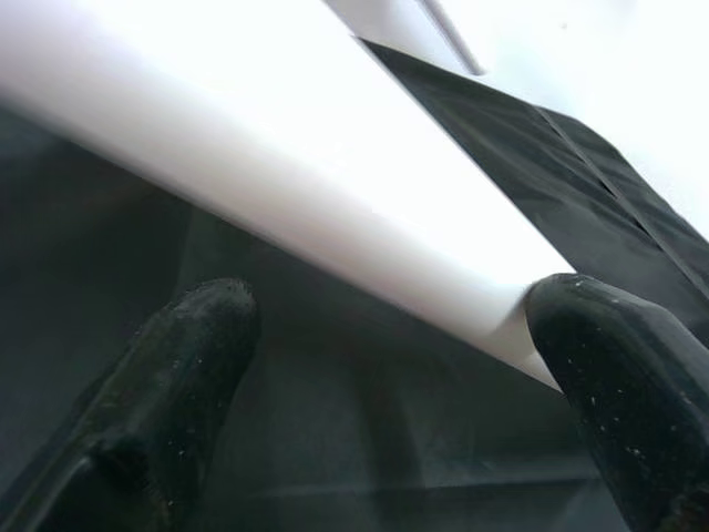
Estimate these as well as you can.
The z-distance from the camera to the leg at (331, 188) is 76 mm.
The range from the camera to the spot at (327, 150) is 73 mm.
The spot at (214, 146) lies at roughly 69 mm from the camera.
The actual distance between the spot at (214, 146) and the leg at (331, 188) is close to 20 mm.
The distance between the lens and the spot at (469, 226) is 92 mm.
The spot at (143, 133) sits 66 mm from the camera.
